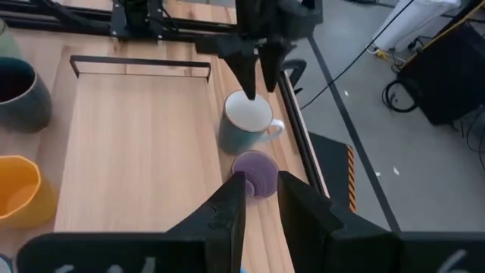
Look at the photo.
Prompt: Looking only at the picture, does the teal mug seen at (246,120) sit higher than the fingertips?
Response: Yes.

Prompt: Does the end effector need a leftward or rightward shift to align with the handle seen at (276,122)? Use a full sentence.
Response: Measured against the claw, the handle seen at (276,122) lies right.

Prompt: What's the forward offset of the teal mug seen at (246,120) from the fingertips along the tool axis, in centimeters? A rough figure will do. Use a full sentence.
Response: Along the gripper's pointing direction, the teal mug seen at (246,120) lies ahead of the fingertips by 34 centimeters.

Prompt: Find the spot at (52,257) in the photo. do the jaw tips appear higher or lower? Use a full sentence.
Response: The jaw tips are higher in the photo.

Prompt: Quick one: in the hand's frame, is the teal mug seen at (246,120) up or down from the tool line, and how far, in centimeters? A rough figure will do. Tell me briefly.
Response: It's 7 centimeters down.

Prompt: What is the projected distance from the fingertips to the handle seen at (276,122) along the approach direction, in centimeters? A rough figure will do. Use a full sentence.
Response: Along where the gripper points, the separation between its tips and the handle seen at (276,122) is 37 centimeters.

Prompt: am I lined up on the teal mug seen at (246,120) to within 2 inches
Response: no

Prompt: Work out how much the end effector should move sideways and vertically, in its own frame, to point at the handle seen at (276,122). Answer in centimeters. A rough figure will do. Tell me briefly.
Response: It's 6 centimeters right and 9 centimeters down.

